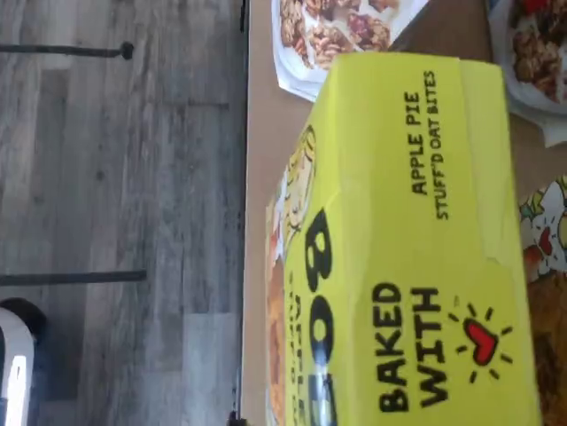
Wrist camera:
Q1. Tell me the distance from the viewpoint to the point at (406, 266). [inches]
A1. 5.1 in.

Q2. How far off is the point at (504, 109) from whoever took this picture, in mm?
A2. 145 mm.

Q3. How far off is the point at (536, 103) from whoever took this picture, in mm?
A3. 295 mm.

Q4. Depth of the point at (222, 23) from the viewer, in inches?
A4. 44.8 in.

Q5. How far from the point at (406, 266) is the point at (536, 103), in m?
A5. 0.211 m.

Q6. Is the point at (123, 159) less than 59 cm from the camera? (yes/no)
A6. No.

